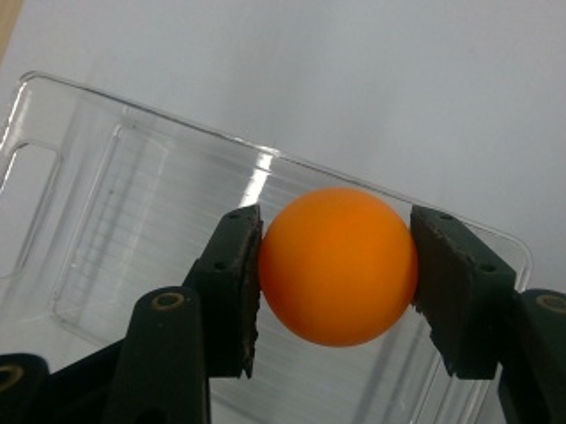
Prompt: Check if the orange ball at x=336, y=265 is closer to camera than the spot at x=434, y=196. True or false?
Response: true

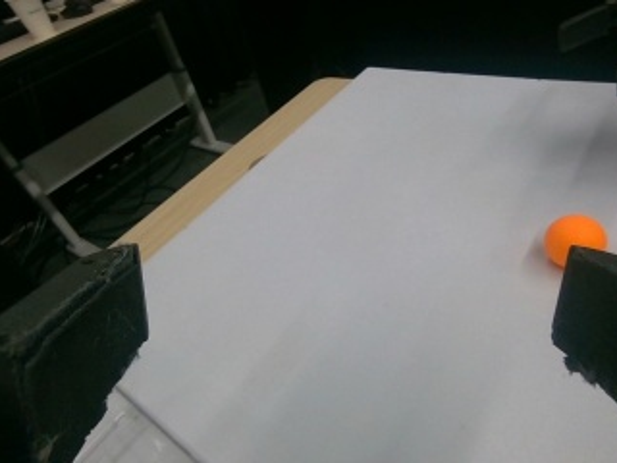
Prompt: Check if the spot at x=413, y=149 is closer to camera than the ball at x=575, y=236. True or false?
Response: false

